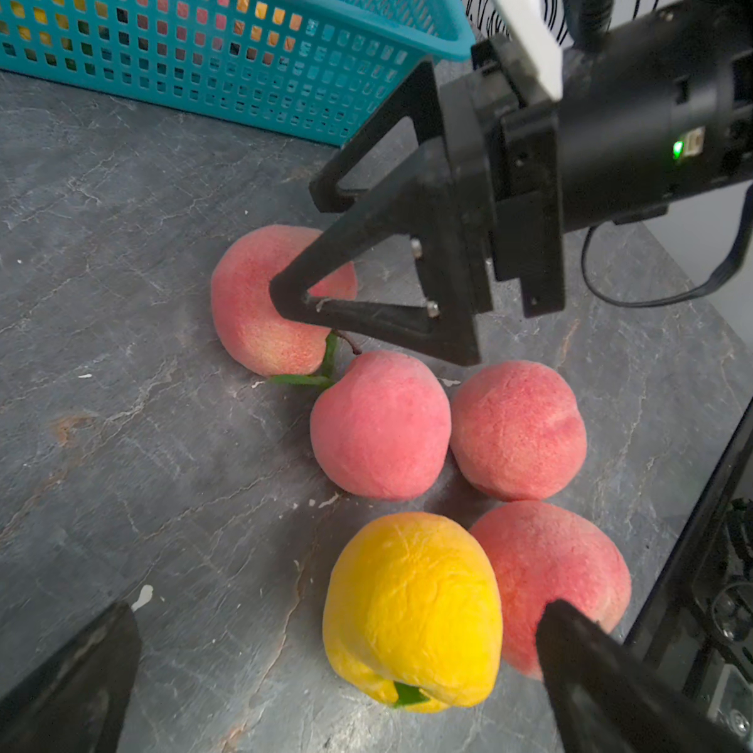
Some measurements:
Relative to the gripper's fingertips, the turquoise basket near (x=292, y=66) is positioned 3.0 centimetres to the left, 13.7 centimetres up and 28.0 centimetres forward.
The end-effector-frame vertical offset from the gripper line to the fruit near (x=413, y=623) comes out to 5.4 centimetres down.
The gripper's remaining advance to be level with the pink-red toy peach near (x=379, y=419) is 10.1 centimetres.
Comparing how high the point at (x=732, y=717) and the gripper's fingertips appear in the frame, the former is lower.
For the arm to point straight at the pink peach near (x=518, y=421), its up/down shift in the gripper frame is 3.3 centimetres down.
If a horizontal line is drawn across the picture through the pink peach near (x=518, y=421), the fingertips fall below it.
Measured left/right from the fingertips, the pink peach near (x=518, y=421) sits 9.7 centimetres to the right.
